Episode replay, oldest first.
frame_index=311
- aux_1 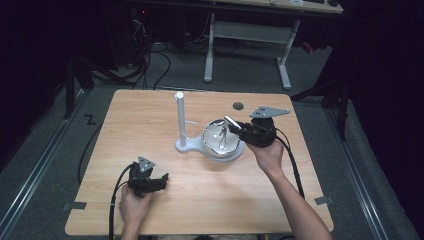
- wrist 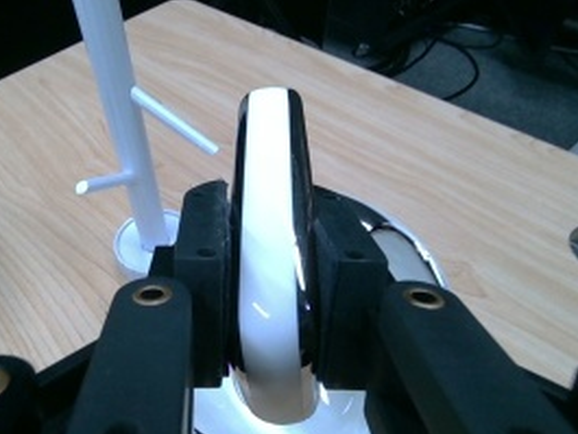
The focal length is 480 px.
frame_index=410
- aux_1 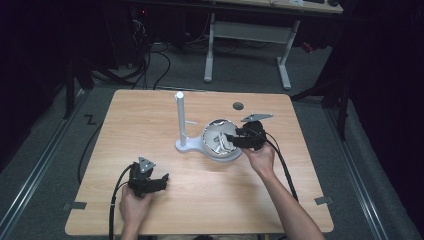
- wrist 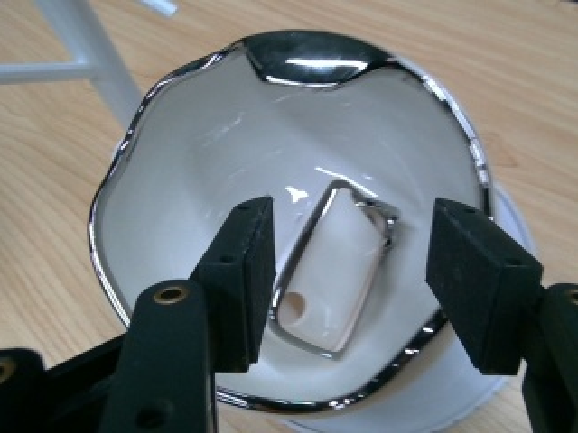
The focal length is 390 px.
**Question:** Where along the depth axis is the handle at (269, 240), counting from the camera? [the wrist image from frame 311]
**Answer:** 8.9cm

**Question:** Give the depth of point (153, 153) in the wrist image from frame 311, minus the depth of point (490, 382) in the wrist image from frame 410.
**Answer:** 25.0cm

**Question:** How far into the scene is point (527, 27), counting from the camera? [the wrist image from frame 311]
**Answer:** 151.1cm

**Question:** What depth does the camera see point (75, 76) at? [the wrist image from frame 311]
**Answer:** 48.4cm

